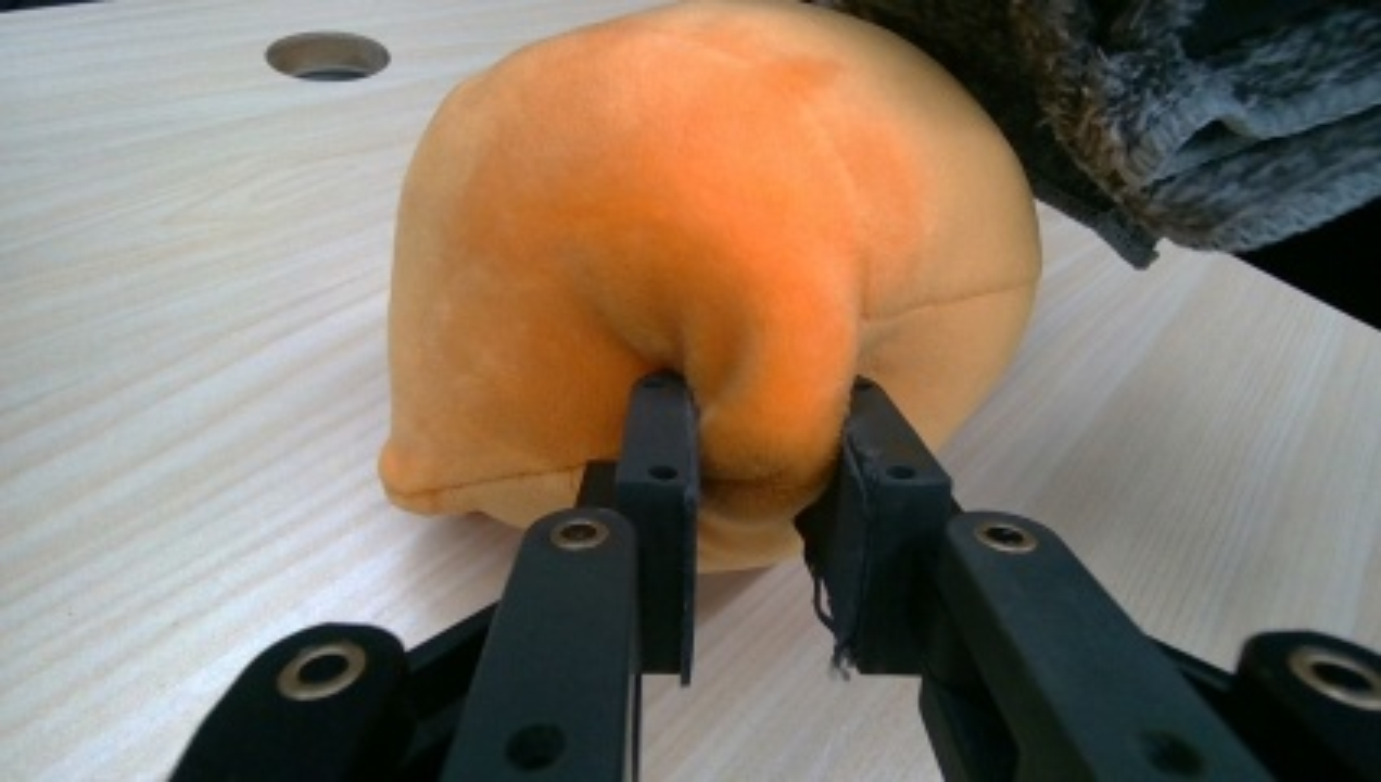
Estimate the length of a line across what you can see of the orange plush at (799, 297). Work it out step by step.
Actual size ≈ 10.1 cm
Opposite edges: (400, 215), (1019, 343)
Size in pixels = √((1019 − 400)² + (343 − 215)²) = 632 px
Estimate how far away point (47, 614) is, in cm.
13.9
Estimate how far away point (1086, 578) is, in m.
0.064
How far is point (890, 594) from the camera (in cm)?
7.8
